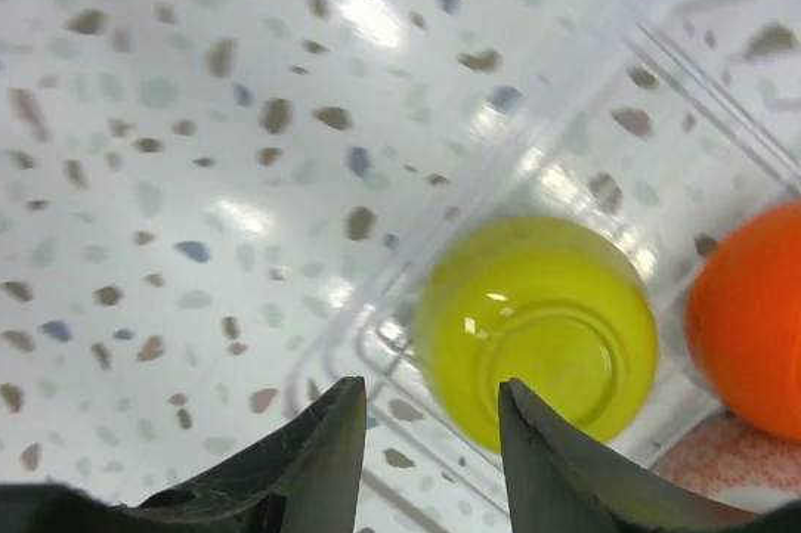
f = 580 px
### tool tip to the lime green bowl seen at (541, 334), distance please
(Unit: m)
0.095m.

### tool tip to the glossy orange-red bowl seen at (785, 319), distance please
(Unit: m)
0.165m.

